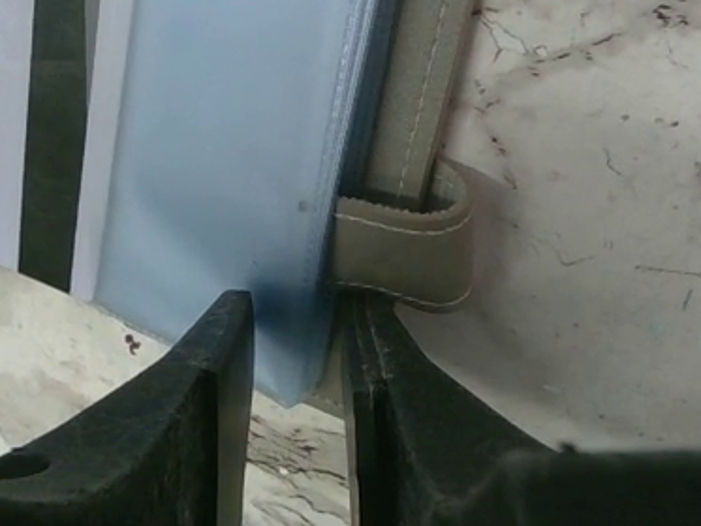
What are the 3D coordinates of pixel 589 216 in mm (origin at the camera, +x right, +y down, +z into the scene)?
(37, -7, 128)

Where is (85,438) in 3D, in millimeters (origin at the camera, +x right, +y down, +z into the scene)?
(-26, 17, 81)

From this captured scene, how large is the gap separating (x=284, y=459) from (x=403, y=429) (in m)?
0.11

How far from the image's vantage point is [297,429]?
0.18 metres

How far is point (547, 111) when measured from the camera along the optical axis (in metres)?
0.12

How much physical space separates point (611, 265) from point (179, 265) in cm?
7.7

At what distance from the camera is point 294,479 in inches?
7.52

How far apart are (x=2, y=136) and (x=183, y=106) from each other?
0.04 meters

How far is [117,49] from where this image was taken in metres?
0.14

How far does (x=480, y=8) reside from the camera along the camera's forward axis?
0.390 ft

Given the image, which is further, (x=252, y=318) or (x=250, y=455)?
(x=250, y=455)

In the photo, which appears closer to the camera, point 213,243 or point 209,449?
point 209,449

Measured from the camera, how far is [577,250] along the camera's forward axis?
13.2cm

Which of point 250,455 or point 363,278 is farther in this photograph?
point 250,455

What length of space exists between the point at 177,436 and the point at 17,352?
14.6cm

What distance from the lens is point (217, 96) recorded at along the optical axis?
0.13 meters

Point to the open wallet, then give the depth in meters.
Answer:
[286, 32], 0.123 meters

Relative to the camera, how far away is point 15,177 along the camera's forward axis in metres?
0.16
